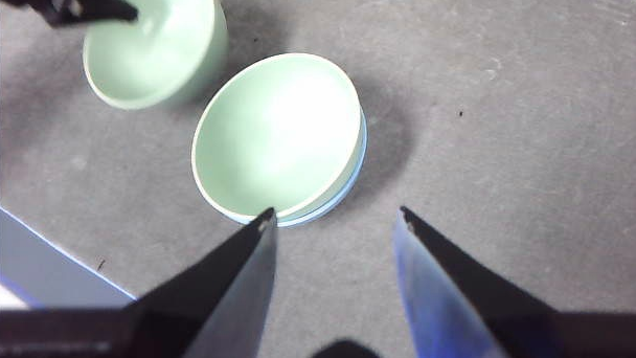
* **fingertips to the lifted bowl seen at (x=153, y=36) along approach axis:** 35.6 cm
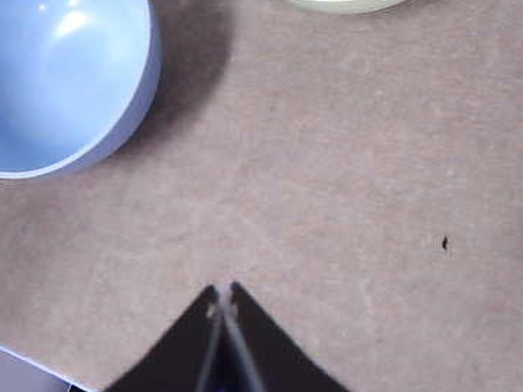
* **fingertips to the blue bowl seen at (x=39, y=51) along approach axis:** 28.1 cm
